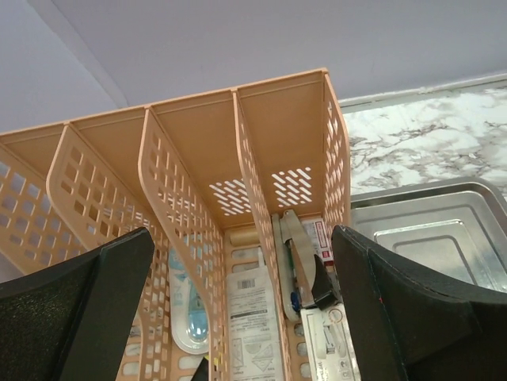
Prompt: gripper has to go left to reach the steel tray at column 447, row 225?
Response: Nope.

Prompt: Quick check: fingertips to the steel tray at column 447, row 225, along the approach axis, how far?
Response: Around 17.1 cm to go.

